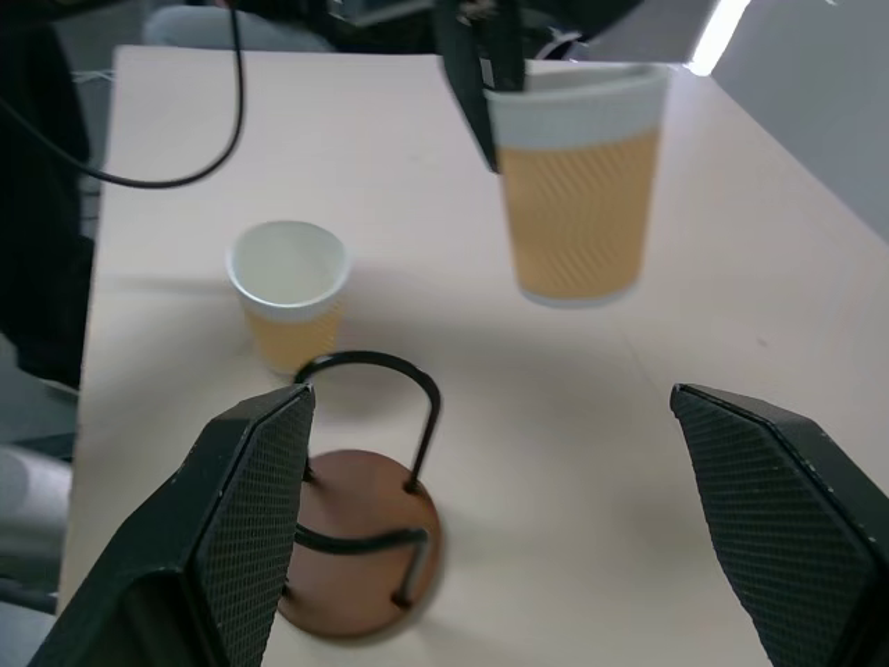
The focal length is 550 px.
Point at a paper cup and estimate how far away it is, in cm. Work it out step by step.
Location: (575, 138)
Endpoints: (504, 198), (652, 174)
Apparent span = √((652 - 504)² + (198 - 174)²) = 150 px
Real span ≈ 5.7 cm
Depth = focal length · real span / apparent span = 550 · 5.7 / 150 = 20.9 cm
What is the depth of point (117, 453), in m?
0.33
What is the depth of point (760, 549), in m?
0.08
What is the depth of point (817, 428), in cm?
7.6
